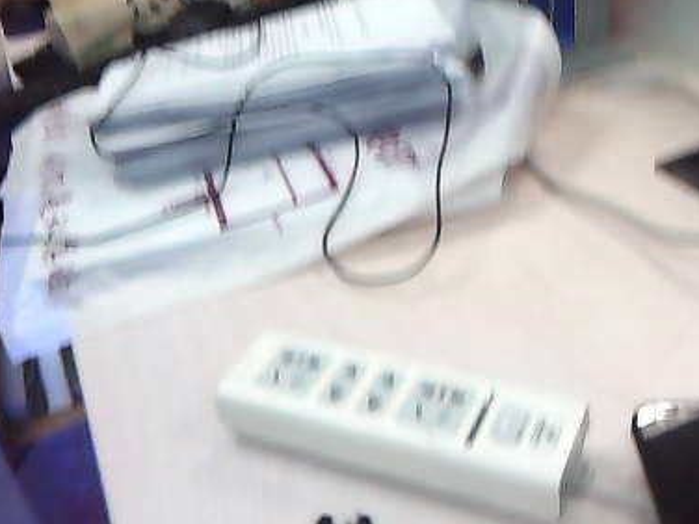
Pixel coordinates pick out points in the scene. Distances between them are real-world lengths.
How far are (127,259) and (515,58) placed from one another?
0.355m

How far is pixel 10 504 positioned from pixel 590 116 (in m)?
1.016

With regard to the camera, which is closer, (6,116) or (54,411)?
(6,116)

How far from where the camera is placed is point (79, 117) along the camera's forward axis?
81.8cm

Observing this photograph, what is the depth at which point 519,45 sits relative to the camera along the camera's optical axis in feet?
2.336

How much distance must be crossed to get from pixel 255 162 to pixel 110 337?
19.4cm

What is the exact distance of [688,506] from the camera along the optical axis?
382 millimetres

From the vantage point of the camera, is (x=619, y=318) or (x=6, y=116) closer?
(x=619, y=318)

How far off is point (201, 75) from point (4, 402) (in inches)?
23.70

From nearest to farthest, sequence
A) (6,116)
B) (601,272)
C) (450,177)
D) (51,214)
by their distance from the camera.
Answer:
1. (601,272)
2. (450,177)
3. (51,214)
4. (6,116)

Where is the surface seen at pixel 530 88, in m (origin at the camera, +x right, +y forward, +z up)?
(0.147, 0.671, 0.141)

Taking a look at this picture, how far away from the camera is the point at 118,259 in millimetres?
640

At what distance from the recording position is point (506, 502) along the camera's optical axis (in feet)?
1.345

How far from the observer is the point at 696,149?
676 millimetres

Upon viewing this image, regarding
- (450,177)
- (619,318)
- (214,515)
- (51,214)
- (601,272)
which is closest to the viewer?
(214,515)

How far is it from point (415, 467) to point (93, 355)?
256 millimetres

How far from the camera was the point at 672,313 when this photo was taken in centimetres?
52.0

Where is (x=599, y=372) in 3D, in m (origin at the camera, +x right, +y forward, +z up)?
(0.146, 0.489, -0.065)

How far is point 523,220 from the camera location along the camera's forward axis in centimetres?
63.3

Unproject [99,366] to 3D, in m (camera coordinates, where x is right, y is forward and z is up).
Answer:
(-0.161, 0.572, -0.067)

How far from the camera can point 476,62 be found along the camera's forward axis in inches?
30.15

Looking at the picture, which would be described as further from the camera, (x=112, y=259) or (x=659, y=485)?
(x=112, y=259)

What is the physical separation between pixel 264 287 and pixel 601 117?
1.164 ft
